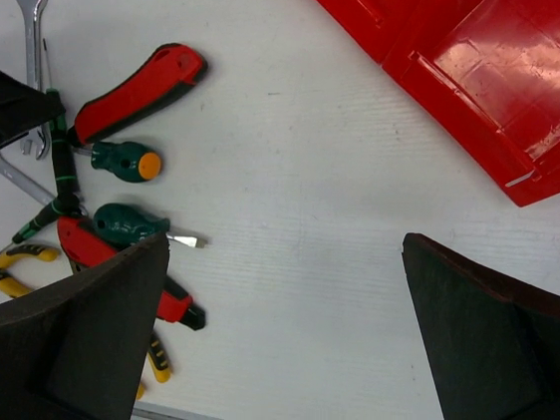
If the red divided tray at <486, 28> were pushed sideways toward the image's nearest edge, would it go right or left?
right

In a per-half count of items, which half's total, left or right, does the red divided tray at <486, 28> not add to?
left

